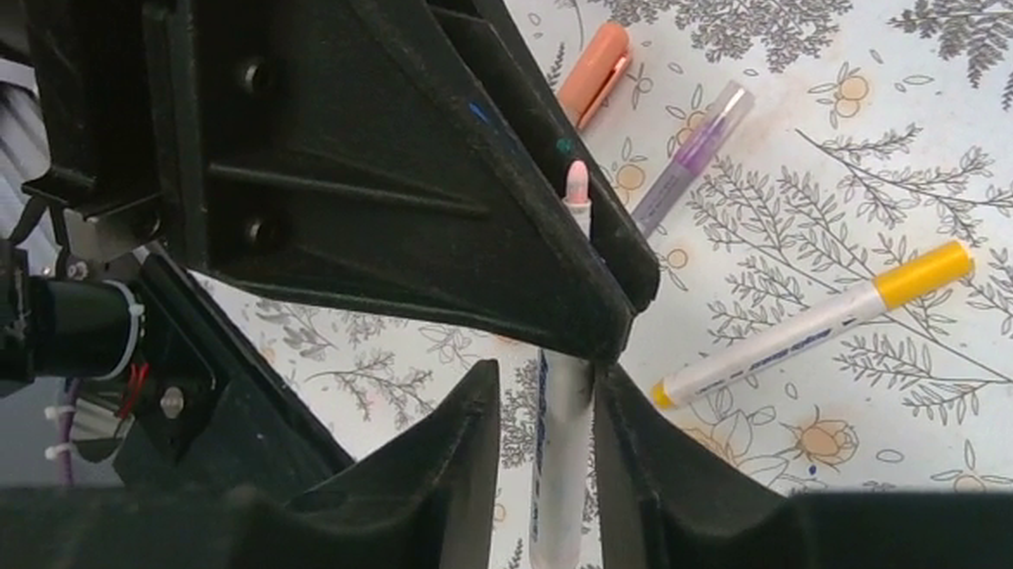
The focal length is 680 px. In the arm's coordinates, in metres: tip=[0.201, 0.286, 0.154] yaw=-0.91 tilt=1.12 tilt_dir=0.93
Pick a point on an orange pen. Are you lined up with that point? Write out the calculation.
Orange pen: pixel (605, 59)
Where the gripper would land if it went straight down: (548, 375)
Error right in the picture ≈ -0.037 m (as if seen from straight overhead; perspective puts the point's pixel right of the landing spot)
Error up in the picture ≈ 0.140 m
Picture right, in the arm's axes = (cos(yaw), sin(yaw)) = (cos(-0.91), sin(-0.91)) = (0.614, -0.790)
Picture up, in the arm's axes = (-sin(yaw), cos(yaw)) = (0.790, 0.614)
Move = error right × picture right + error up × picture up = -0.037 × (0.614, -0.790) + 0.140 × (0.790, 0.614) = (0.088, 0.115) m
New position = tip + move = (0.201, 0.286) + (0.088, 0.115) = (0.289, 0.401) m
Distance to move = √(0.088² + 0.115²) = 0.145 m
Lined up (within 0.02 m)? 0.145 ≥ 0.02, so no
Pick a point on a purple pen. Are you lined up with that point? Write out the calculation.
Purple pen: pixel (732, 106)
Where the gripper would land if it went straight down: (548, 375)
Error right in the picture ≈ 0.013 m
Error up in the picture ≈ 0.113 m
Picture right, in the arm's axes = (cos(yaw), sin(yaw)) = (cos(-0.91), sin(-0.91)) = (0.614, -0.790)
Picture up, in the arm's axes = (-sin(yaw), cos(yaw)) = (0.790, 0.614)
Move = error right × picture right + error up × picture up = 0.013 × (0.614, -0.790) + 0.113 × (0.790, 0.614) = (0.097, 0.059) m
New position = tip + move = (0.201, 0.286) + (0.097, 0.059) = (0.298, 0.345) m
Distance to move = √(0.097² + 0.059²) = 0.114 m
Lined up (within 0.02 m)? 0.114 ≥ 0.02, so no
